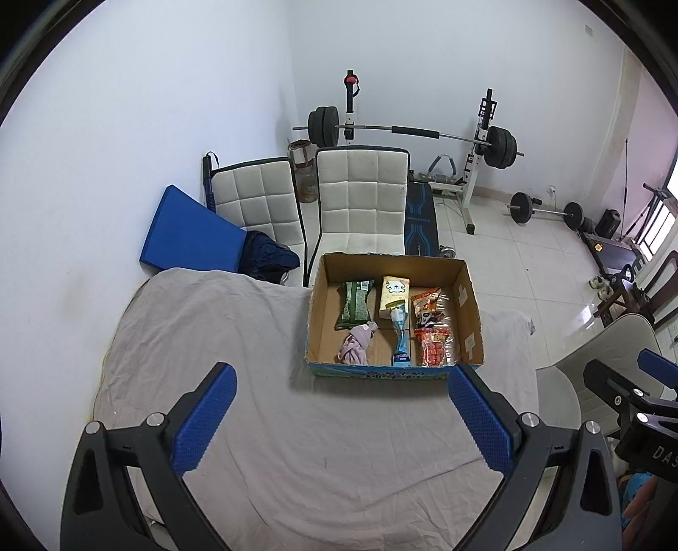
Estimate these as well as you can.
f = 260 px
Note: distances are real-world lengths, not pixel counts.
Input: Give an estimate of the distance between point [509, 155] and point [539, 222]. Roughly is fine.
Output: 96 centimetres
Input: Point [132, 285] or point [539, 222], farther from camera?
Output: point [539, 222]
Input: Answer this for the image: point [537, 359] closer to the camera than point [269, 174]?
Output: nope
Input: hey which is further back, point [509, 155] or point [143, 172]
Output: point [509, 155]
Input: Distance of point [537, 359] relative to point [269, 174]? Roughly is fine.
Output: 165 centimetres
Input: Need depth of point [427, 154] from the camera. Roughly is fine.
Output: 178 centimetres
